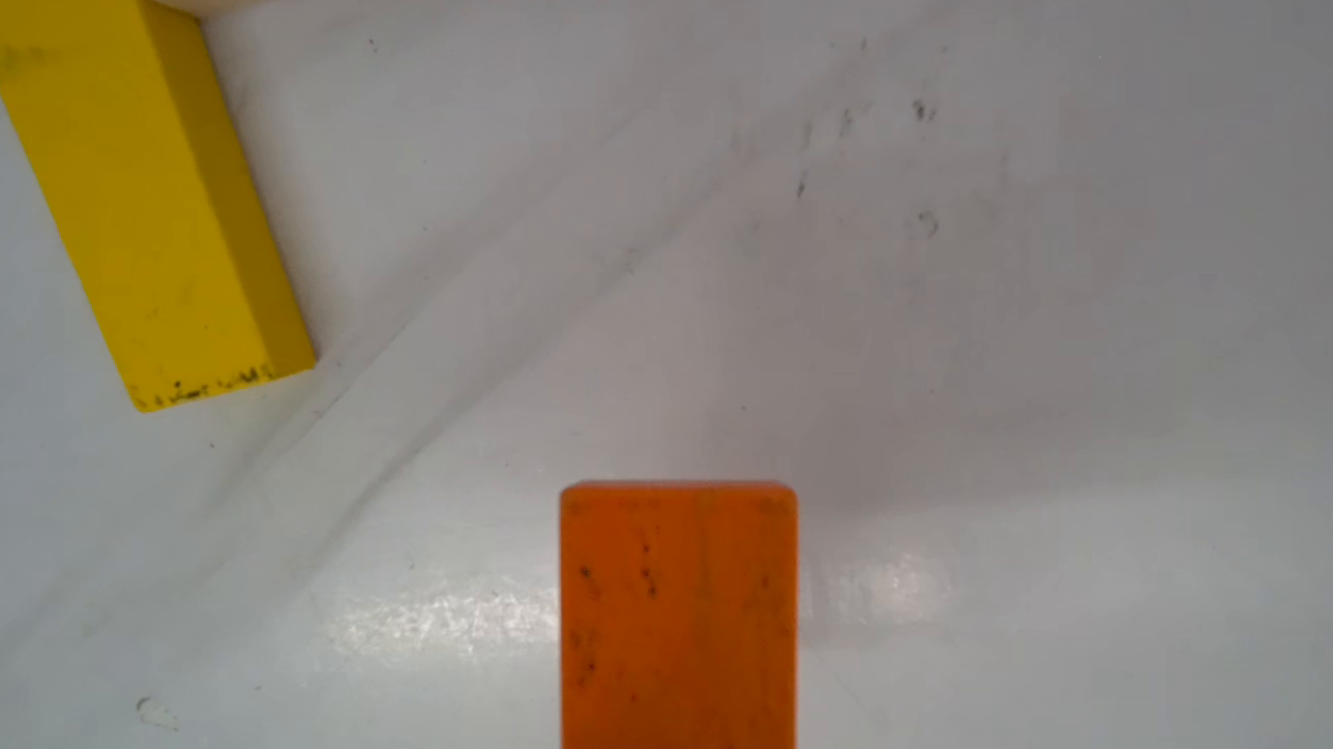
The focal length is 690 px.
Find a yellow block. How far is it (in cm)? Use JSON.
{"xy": [97, 59], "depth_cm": 11.1}
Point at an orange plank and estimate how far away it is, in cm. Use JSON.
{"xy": [677, 559], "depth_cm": 8.1}
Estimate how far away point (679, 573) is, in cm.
8.1
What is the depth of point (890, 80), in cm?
11.6
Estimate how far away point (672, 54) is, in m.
0.117
